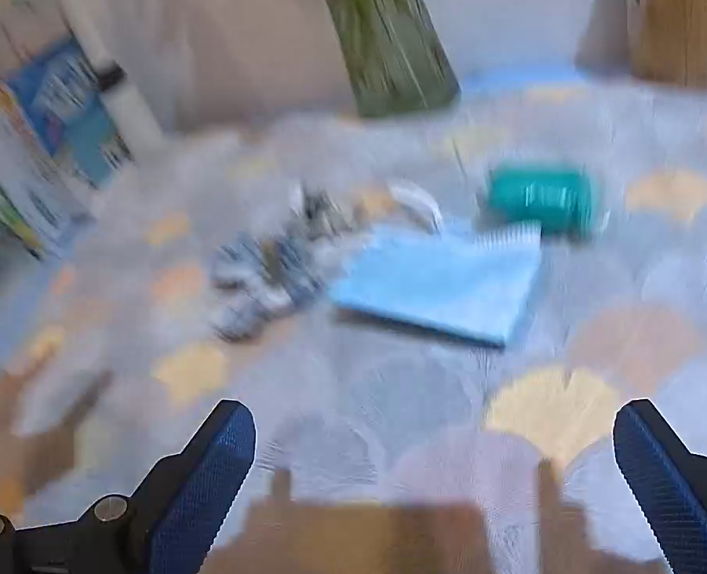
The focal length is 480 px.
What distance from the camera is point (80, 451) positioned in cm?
23.0

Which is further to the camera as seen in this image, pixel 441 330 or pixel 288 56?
pixel 288 56

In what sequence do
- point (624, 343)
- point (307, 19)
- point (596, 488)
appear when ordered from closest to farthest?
point (596, 488), point (624, 343), point (307, 19)

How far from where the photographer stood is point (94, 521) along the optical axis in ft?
0.225

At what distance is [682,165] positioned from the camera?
0.221m

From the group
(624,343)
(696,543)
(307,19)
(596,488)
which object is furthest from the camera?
(307,19)

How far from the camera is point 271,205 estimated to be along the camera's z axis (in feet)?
1.168

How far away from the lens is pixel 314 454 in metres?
0.192

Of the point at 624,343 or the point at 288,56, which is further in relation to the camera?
the point at 288,56

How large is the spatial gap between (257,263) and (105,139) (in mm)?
433

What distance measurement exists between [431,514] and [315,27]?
46.5 centimetres

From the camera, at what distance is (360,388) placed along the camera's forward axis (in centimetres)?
20.3

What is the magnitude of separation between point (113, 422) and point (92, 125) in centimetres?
45.4

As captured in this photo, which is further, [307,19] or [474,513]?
[307,19]

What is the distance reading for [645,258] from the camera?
0.193 meters

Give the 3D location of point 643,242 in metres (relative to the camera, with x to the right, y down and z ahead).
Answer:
(0.136, -0.020, 0.198)

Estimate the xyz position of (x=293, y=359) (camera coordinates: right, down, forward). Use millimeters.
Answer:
(-28, 33, 221)

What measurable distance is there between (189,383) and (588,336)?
18.9 cm

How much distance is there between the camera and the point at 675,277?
18.2 cm

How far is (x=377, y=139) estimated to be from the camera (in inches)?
14.63

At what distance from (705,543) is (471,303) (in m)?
0.153

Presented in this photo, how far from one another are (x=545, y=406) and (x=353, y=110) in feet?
1.142

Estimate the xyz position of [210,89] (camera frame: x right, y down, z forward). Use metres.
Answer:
(-0.180, -0.234, 0.537)
